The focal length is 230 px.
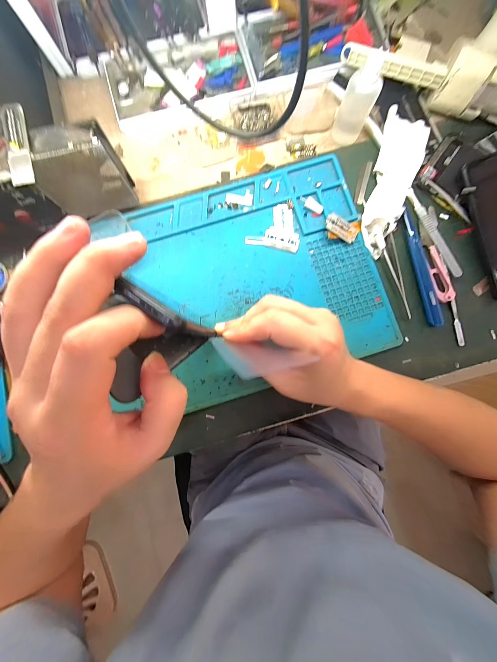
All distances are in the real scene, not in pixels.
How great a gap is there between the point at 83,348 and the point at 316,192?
0.30m

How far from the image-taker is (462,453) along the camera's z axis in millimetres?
229

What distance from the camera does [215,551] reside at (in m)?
0.27

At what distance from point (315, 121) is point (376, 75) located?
0.08m

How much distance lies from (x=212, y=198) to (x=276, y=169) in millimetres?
88

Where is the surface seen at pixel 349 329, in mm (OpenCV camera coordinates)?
(120, -3, 277)

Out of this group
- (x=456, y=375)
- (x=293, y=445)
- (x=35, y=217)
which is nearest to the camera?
(x=35, y=217)

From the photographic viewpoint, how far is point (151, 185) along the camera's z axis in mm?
298

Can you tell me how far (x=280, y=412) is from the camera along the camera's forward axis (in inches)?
10.47

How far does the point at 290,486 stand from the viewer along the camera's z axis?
34.6 cm

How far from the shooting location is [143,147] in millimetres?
301

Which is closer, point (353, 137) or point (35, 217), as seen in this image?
point (35, 217)

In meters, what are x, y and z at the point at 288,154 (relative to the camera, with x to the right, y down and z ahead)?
(0.051, -0.228, 0.301)

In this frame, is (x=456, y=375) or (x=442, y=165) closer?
(x=442, y=165)

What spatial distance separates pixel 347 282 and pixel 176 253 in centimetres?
21.0

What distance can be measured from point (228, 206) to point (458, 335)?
314 mm

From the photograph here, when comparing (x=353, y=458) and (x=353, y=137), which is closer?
(x=353, y=137)

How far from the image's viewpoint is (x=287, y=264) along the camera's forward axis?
282 mm

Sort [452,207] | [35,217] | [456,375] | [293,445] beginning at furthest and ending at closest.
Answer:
[456,375], [293,445], [452,207], [35,217]

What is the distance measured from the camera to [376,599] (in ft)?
0.63

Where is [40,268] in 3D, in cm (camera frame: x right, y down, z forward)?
(-9.4, -2.9, 10.6)

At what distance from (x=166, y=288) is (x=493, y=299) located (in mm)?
387

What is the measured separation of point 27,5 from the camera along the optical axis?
0.24 m
